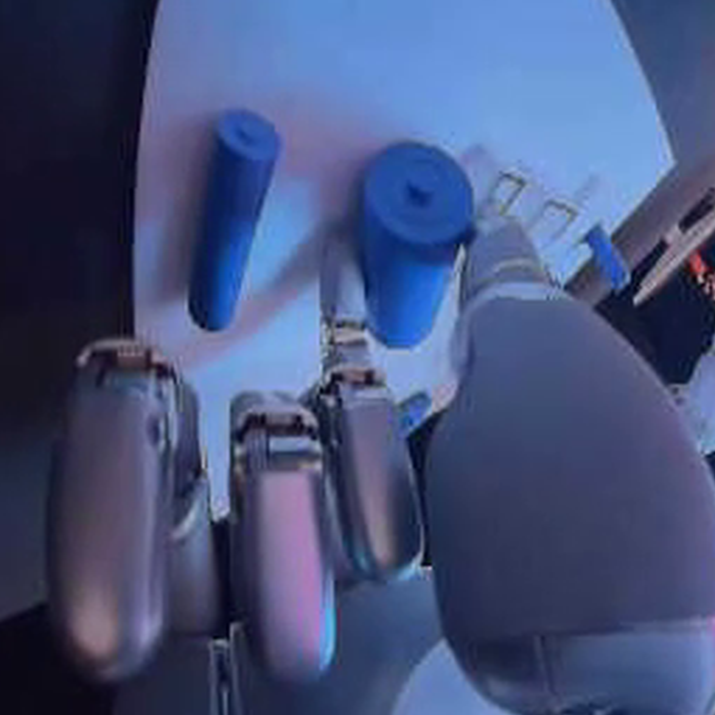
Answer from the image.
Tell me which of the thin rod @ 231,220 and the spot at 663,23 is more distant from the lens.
the spot at 663,23
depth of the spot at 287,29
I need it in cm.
7.1cm
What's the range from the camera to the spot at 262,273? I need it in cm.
12.9cm
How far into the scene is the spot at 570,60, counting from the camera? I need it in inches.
4.4in
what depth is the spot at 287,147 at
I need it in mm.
96mm
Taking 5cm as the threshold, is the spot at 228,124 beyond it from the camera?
yep
